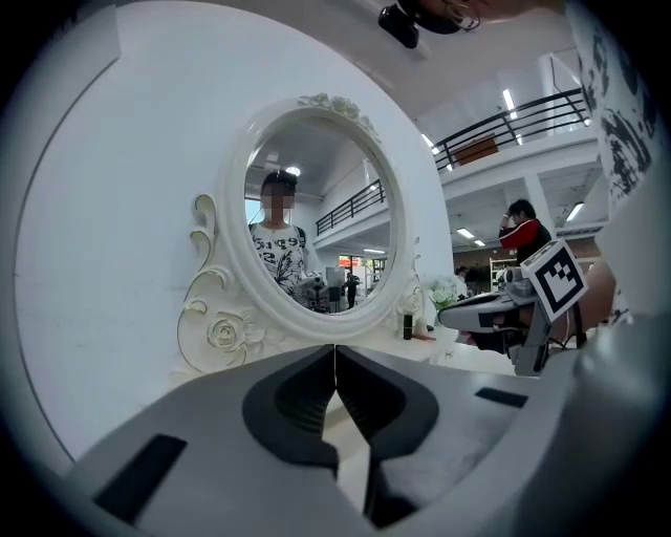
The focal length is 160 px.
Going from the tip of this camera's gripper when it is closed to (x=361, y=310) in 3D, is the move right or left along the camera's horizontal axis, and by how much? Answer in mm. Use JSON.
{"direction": "right", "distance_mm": 54}

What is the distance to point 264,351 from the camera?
0.834ft

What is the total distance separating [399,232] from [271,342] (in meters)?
0.48

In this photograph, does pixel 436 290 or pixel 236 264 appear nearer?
pixel 236 264

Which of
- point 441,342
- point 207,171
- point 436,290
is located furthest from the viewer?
point 436,290

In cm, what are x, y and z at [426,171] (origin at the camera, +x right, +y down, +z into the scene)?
(52.7, -57.2, 76.6)

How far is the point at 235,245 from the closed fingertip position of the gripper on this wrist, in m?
0.23

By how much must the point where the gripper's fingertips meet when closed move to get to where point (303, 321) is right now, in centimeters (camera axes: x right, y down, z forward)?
(-6.8, 4.4, 17.3)

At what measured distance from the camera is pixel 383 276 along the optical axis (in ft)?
1.56

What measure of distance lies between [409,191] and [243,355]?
72.5 cm

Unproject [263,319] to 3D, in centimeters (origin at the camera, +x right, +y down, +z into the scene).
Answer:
(-12.6, 8.7, 25.5)

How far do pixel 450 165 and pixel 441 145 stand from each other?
1.676 feet

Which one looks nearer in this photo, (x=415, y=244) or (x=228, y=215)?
(x=228, y=215)

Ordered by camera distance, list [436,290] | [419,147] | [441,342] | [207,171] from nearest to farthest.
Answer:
[207,171] → [441,342] → [436,290] → [419,147]

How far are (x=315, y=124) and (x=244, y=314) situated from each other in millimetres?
534

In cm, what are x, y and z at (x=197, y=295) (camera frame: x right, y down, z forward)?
(-21.8, 4.1, 20.2)

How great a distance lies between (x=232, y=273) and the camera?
23.0 cm

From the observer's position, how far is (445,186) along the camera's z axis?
2411mm

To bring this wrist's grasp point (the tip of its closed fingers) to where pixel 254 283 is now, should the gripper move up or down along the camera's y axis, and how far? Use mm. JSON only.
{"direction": "up", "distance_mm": 30}

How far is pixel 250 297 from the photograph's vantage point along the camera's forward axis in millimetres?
243

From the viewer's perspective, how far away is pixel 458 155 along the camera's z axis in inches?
87.72

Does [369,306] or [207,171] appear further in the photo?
[369,306]

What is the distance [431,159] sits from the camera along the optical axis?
90.8 cm

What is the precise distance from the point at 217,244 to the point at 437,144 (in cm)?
413.7

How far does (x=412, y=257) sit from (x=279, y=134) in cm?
52.0

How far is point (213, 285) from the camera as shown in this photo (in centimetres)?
21.5

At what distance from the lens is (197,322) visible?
7.66 inches
